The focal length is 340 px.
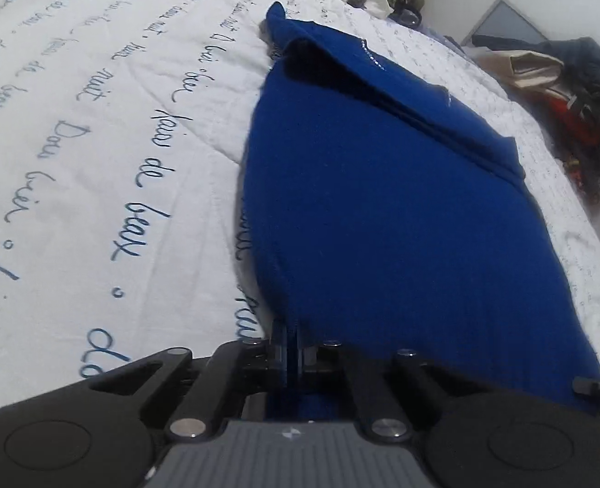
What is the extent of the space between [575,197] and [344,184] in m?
0.801

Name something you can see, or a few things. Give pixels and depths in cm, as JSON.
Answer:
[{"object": "white bedspread", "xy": [64, 132], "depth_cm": 16.8}, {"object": "blue garment", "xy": [387, 215], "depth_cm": 23.4}]

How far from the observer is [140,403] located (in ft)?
0.206

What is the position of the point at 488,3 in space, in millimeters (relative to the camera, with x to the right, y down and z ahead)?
(1552, -1938, 1954)

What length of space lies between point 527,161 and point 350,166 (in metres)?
0.528

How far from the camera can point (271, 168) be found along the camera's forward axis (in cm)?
21.3

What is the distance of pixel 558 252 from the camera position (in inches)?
15.42

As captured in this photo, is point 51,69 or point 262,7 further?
point 262,7

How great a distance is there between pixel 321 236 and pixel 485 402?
0.476ft

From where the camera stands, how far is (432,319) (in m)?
0.197

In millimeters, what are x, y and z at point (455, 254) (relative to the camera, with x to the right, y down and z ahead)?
(120, 8, 247)

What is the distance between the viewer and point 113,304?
0.446ft

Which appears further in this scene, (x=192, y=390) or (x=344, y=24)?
(x=344, y=24)

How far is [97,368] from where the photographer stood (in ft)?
0.386

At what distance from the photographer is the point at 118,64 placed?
0.219 meters

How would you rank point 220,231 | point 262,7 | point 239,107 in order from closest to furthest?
point 220,231 → point 239,107 → point 262,7

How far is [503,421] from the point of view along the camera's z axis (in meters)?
0.056

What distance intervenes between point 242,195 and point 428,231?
139 millimetres
